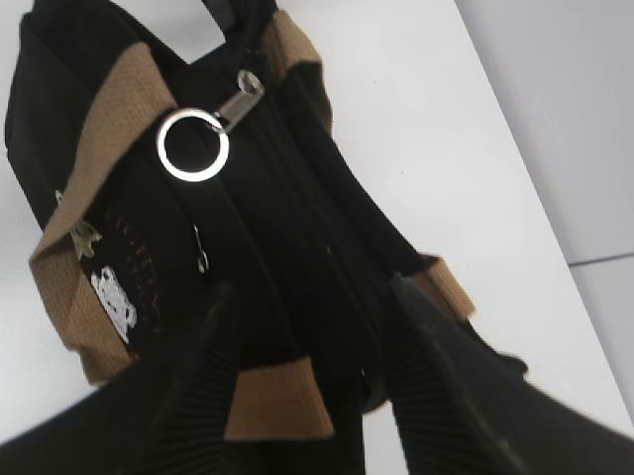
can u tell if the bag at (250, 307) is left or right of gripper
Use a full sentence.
The side of the gripper that the bag is on is the left.
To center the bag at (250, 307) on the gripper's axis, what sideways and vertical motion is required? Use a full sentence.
The sideways and vertical offset from the gripper's axis to the bag at (250, 307) is 23 mm left and 30 mm down.
